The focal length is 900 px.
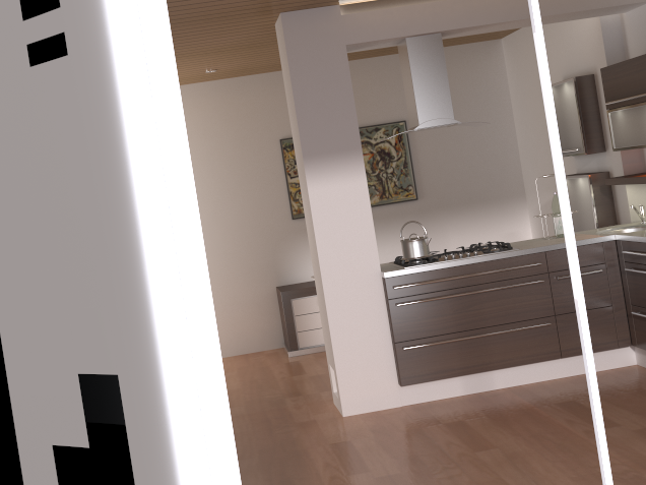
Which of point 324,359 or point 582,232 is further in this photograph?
point 324,359

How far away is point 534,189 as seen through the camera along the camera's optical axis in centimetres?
896

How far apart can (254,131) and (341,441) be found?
13.4ft

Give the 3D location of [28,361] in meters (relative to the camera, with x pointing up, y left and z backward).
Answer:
(-0.32, 0.79, -2.39)

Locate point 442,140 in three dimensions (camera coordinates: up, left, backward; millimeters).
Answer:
(1020, -1192, -9076)

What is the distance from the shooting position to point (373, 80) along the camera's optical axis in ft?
29.4

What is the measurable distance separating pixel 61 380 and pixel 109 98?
2.53ft

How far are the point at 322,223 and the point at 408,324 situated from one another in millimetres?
874

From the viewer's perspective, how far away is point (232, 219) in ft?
28.9

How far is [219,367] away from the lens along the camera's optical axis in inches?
98.2

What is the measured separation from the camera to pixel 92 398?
242 centimetres

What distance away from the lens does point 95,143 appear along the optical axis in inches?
94.0

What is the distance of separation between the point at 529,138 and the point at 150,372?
23.0 feet

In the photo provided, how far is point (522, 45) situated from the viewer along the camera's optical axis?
8.61 meters

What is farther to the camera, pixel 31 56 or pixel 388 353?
pixel 388 353

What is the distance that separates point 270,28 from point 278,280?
314cm

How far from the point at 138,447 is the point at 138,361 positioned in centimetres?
23

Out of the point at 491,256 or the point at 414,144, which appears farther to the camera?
the point at 414,144

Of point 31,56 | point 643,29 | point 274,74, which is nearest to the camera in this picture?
point 31,56

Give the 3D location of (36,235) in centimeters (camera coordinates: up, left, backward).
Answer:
(2, 77, -238)

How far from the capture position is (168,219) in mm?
2430

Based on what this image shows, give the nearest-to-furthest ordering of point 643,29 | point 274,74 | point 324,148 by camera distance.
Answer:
point 324,148 → point 643,29 → point 274,74

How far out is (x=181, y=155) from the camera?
2.45 meters
